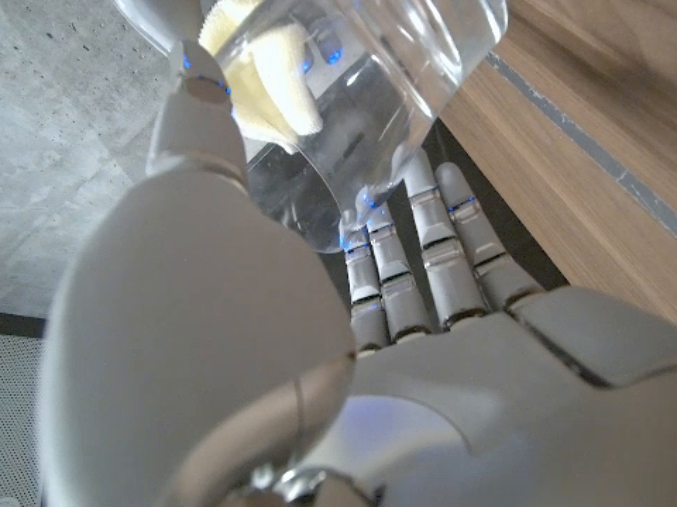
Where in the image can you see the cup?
[384,58]

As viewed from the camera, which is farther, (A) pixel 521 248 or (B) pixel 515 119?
(A) pixel 521 248

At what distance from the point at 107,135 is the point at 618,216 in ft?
3.635

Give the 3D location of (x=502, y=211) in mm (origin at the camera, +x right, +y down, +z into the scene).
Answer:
(267, -62, 490)

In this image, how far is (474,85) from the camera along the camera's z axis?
374mm

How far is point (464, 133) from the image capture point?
0.505 metres

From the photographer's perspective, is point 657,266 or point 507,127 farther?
point 507,127

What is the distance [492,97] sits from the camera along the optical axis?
34.5cm

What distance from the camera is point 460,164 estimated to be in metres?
0.551

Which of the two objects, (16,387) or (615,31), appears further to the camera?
(16,387)

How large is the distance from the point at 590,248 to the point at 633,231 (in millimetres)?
88

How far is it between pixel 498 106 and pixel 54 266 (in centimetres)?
143.4

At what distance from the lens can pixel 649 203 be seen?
19.9cm

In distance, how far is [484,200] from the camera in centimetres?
51.3

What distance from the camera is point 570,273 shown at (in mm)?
395

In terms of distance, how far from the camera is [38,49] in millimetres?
736

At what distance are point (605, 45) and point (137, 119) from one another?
102.0cm

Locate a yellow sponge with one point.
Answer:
(264, 76)

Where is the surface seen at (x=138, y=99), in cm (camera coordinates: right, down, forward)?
(-50.8, -36.4, 86.0)
